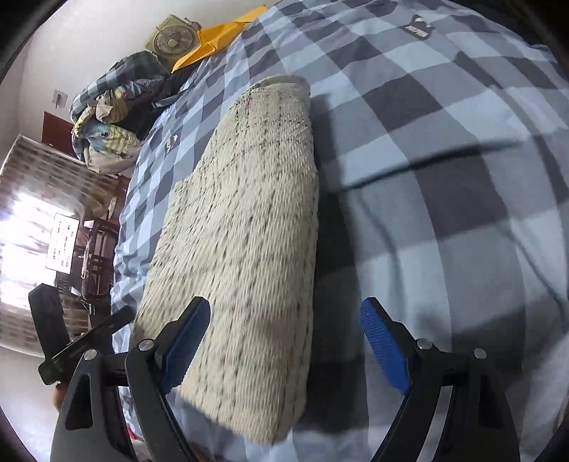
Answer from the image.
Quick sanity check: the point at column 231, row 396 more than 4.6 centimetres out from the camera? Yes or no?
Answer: yes
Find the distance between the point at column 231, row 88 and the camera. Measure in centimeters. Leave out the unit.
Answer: 37.6
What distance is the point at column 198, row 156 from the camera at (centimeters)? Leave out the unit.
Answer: 35.8
